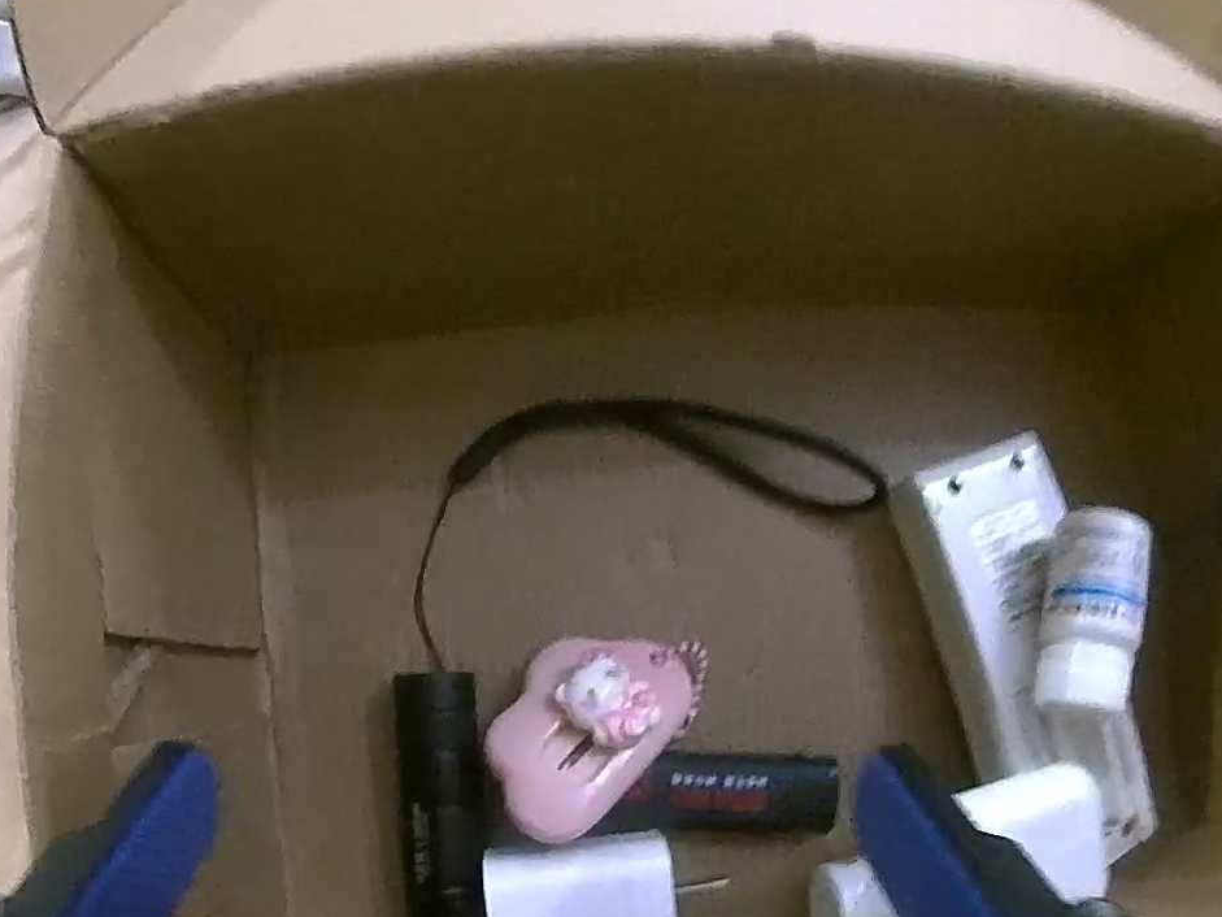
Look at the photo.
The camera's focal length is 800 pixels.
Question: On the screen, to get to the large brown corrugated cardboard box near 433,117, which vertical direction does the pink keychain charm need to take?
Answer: up

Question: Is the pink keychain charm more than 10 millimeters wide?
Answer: yes

